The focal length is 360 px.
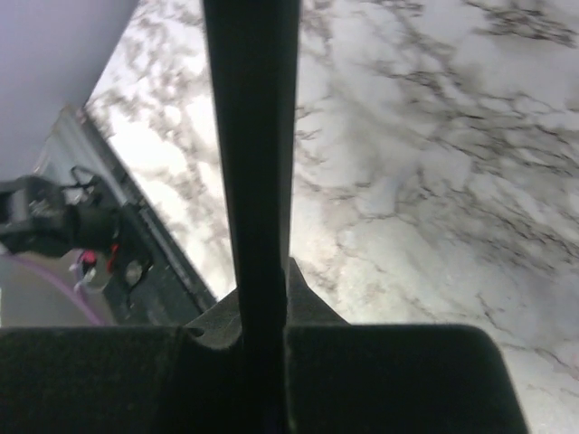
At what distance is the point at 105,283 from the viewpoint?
51.7cm

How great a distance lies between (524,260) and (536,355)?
6.6 cm

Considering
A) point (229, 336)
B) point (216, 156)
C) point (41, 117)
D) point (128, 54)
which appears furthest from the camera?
point (41, 117)

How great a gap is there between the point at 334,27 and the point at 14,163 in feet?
2.092

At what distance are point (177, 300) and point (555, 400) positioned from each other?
37.7 cm

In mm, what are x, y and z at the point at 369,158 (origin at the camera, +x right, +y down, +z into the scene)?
(71, -55, 326)

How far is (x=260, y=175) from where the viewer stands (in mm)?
54

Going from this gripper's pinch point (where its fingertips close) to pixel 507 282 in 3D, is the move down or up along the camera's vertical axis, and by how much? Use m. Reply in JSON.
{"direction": "down", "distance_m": 0.027}

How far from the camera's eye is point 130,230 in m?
0.497

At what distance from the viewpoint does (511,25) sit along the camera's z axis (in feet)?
0.907

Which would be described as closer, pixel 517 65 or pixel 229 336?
pixel 229 336

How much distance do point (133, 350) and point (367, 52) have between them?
14.25 inches

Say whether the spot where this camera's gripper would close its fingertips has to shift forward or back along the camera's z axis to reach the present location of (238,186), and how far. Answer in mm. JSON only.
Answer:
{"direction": "back", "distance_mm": 94}

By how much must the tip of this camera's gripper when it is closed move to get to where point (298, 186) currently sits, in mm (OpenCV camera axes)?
(12, -53, 215)

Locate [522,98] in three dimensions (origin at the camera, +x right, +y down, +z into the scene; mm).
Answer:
(175, -92, 267)

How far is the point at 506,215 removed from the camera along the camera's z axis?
0.265 meters

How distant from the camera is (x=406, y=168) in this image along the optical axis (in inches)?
12.11

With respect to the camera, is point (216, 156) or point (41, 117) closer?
point (216, 156)

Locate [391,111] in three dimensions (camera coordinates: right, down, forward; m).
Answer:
(0.090, -0.097, 0.320)

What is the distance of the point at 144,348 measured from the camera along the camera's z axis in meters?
0.032

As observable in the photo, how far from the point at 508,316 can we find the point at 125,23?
2.316 ft

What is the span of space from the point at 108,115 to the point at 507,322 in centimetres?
59.9

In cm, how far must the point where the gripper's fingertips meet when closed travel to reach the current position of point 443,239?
18.7

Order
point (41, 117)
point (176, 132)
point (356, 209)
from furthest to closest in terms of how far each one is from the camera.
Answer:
1. point (41, 117)
2. point (176, 132)
3. point (356, 209)

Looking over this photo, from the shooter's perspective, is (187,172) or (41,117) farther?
(41,117)

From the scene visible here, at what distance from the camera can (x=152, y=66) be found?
518 mm

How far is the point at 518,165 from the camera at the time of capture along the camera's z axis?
264 millimetres
